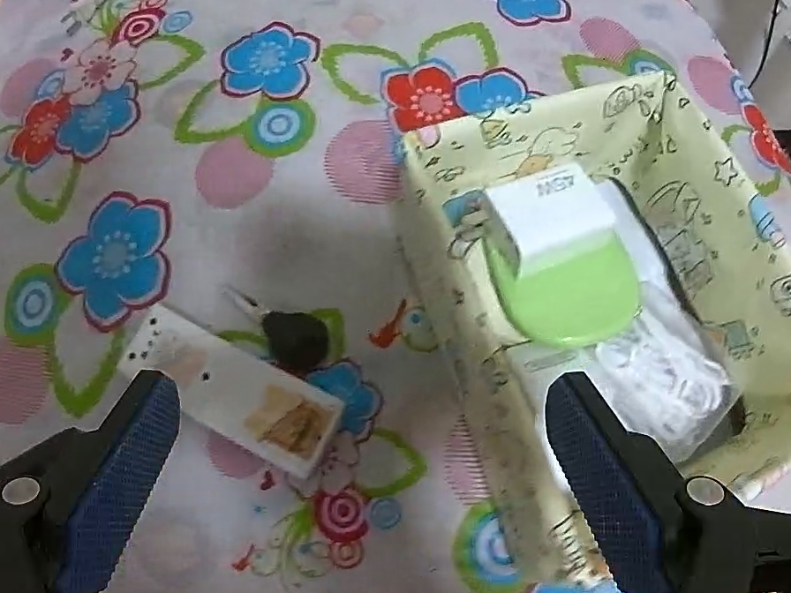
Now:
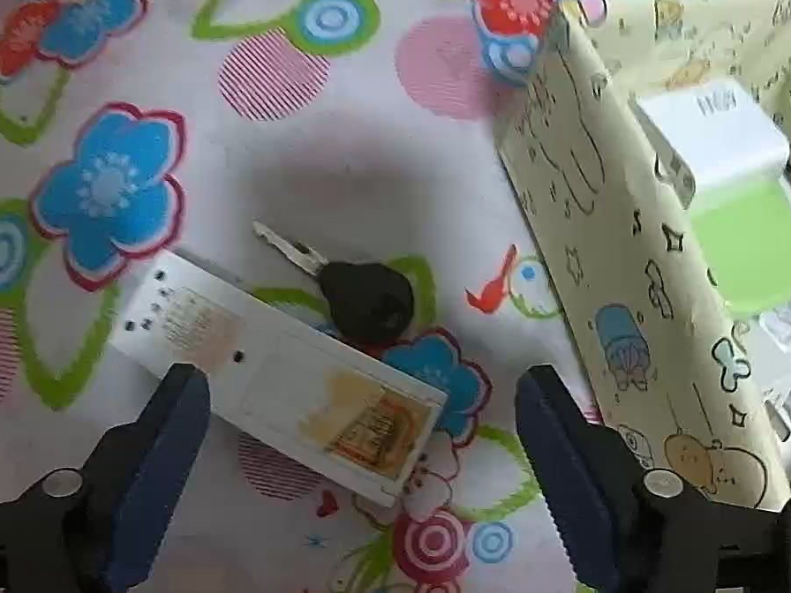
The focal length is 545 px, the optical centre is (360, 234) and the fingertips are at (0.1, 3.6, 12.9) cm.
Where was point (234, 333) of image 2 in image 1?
[202, 361]
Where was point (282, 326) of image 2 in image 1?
[233, 355]
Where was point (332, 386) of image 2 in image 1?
[265, 396]
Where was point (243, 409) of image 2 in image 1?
[206, 412]
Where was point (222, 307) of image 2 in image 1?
[195, 343]
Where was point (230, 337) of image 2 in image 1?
[200, 363]
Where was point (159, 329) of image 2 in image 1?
[152, 358]
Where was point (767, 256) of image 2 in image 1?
[595, 301]
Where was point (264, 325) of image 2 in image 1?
[222, 355]
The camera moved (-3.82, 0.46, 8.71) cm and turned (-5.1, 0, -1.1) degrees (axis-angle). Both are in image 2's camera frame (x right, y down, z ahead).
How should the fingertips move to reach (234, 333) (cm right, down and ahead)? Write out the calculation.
Same point in image 1: (202, 361)
Lens distortion: too large to triangulate
Estimated depth ≈ 18.7 cm
Right of the camera ≈ -4.5 cm
Down from the camera ≈ 3.5 cm
From the fingertips = (right, down, depth) - fingertips = (-4.5, 3.5, 18.7) - (0.1, 3.6, 12.9) = (-4.6, -0.1, 5.8) cm
Would the fingertips close on that exact spot? no
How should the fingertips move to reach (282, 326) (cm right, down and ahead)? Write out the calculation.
Same point in image 1: (233, 355)
Lens distortion: too large to triangulate
Estimated depth ≈ 18.7 cm
Right of the camera = (x - centre x) · depth / focal length = (282 - 360) · 18.7 / 545 = -2.7 cm
Down from the camera = (y - centre y) · depth / focal length = (326 - 234) · 18.7 / 545 = 3.2 cm
From the fingertips = (right, down, depth) - fingertips = (-2.7, 3.2, 18.7) - (0.1, 3.6, 12.9) = (-2.8, -0.4, 5.8) cm
Would the fingertips close on that exact spot? no
